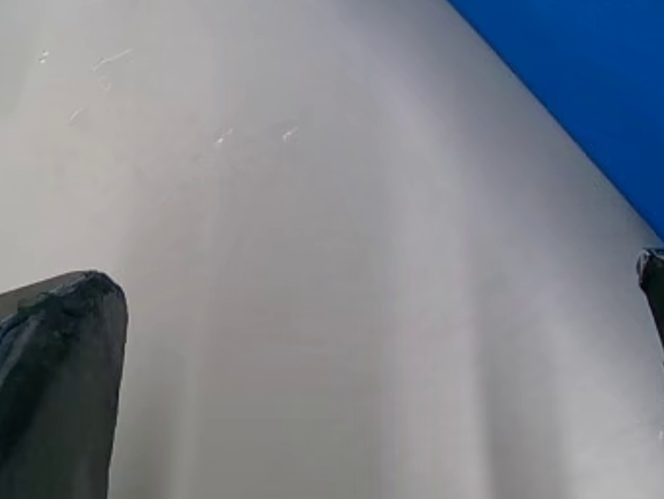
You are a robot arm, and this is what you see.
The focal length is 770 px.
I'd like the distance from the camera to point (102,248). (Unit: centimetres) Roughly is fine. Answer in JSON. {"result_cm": 22}
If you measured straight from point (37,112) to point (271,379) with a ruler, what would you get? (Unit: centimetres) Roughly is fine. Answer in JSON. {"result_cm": 13}
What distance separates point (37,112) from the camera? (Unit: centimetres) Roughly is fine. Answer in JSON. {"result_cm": 25}
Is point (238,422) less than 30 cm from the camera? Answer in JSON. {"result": true}
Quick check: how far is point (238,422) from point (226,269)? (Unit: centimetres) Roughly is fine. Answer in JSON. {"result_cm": 4}
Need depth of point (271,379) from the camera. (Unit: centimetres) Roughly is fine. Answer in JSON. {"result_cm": 19}
